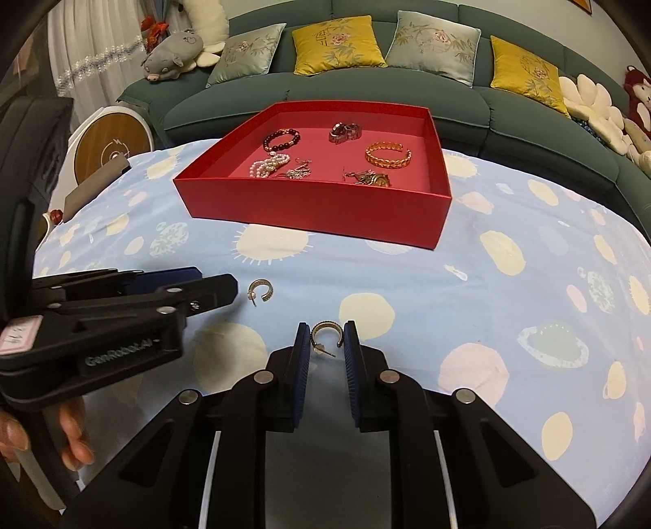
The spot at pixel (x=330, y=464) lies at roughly ten centimetres from the camera.
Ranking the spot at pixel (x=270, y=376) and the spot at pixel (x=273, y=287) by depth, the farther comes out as the spot at pixel (x=273, y=287).
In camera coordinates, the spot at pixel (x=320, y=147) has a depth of thirty-one centimetres.
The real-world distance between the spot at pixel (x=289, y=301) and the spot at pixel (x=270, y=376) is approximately nine centimetres.
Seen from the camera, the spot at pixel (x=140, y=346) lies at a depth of six centimetres.
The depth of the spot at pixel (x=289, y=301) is seventeen centimetres.
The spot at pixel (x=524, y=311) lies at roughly fourteen centimetres from the camera.
